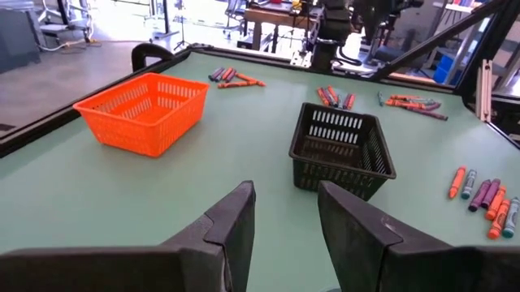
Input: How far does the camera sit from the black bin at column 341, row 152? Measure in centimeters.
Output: 42.3 cm
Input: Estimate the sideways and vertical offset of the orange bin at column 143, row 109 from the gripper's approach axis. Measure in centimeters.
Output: left: 21.6 cm, then down: 3.8 cm
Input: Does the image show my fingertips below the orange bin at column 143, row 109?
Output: yes
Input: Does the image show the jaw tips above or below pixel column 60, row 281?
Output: above
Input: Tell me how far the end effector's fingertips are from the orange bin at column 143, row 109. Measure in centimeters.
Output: 41.2 cm
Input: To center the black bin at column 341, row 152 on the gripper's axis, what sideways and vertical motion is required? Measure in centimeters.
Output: right: 11.5 cm, then down: 9.6 cm
